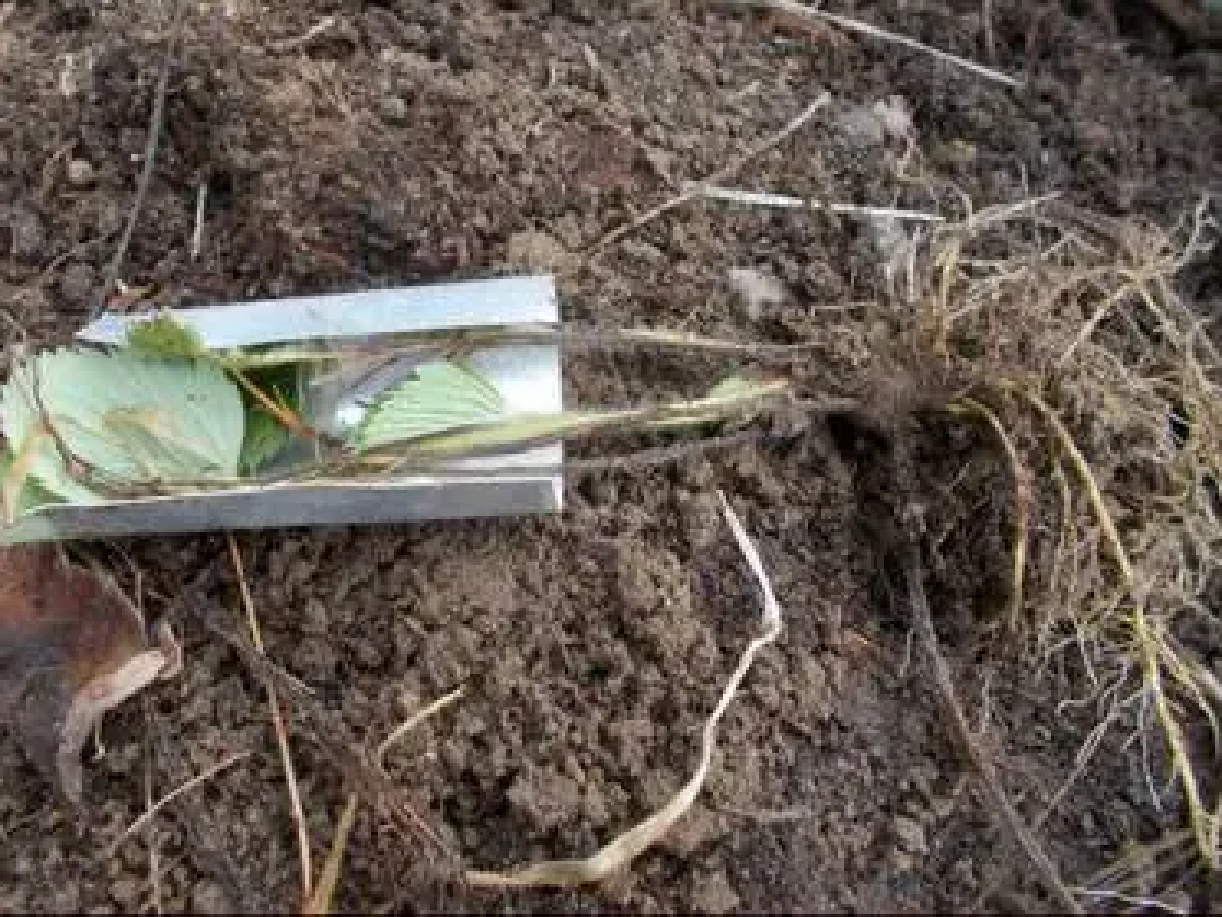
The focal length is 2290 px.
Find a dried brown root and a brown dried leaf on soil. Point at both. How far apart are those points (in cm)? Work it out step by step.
Dried brown root: pixel (684, 793), depth ≈ 50.0 cm
Brown dried leaf on soil: pixel (50, 645), depth ≈ 51.6 cm
Gap in the image plane ≈ 14.5 cm
Depth gap = 51.6 − 50.0 = 1.6 cm
Straight-line distance = √(gap in the image plane² + depth gap²) = √(14.5² + 1.6²) = 14.6 cm
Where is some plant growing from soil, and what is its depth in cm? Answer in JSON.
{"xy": [267, 422], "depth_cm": 53.2}
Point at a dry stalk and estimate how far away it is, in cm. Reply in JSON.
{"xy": [277, 724], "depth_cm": 51.2}
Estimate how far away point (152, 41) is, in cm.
58.9
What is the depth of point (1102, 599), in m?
0.565
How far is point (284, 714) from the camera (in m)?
0.513
